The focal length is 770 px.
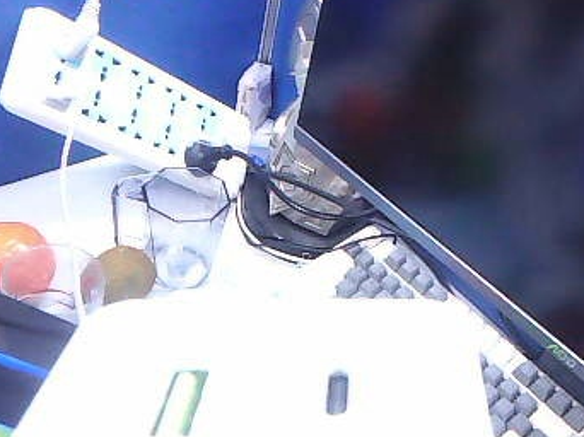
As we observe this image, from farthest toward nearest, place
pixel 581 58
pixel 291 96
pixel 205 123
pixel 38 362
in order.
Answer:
1. pixel 291 96
2. pixel 205 123
3. pixel 581 58
4. pixel 38 362

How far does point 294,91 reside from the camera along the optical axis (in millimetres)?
978

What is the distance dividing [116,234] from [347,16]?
0.351 metres

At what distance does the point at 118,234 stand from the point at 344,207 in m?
0.232

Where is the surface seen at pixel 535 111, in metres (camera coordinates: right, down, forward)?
(0.160, -0.070, 0.500)

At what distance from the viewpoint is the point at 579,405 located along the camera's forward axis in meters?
0.692

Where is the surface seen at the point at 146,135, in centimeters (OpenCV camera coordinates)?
(-14.6, -8.3, 79.1)

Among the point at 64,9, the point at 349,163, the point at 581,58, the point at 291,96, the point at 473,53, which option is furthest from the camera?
the point at 291,96

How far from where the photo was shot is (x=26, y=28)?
0.716 meters

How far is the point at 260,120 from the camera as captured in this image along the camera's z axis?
3.305ft

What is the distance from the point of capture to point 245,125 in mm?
898

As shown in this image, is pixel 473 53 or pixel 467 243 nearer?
pixel 473 53

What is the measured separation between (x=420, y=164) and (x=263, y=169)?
0.274 metres

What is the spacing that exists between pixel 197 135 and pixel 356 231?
0.199m

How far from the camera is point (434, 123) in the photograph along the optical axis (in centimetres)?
57.5

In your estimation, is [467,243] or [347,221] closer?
[467,243]

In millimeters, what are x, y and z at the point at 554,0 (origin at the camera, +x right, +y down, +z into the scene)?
(159, -132, 457)

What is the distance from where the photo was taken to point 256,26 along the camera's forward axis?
0.947 meters

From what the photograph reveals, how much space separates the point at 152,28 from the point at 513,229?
480mm

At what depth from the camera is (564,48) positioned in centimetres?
46.3

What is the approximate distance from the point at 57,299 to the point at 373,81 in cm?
34.9

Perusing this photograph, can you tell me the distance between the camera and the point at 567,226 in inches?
20.37

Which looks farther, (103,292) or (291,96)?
(291,96)
